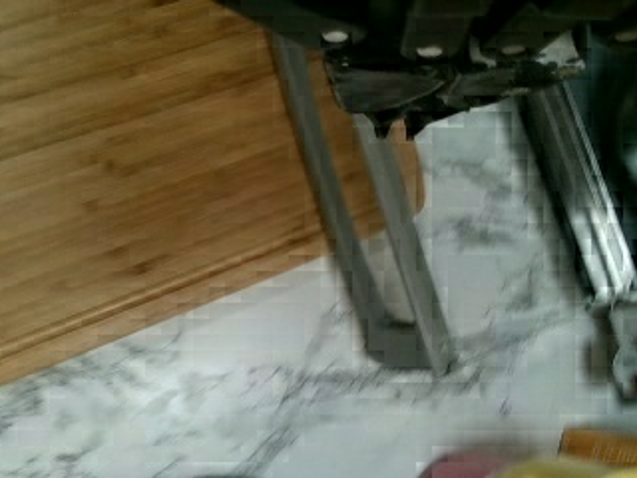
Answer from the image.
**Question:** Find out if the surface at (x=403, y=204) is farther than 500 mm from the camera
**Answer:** No.

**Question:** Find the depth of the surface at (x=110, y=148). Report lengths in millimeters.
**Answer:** 411 mm.

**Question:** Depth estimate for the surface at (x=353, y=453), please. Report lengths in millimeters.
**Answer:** 431 mm.

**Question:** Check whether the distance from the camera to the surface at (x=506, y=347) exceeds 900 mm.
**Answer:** No.

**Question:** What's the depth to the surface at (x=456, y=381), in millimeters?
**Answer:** 459 mm.

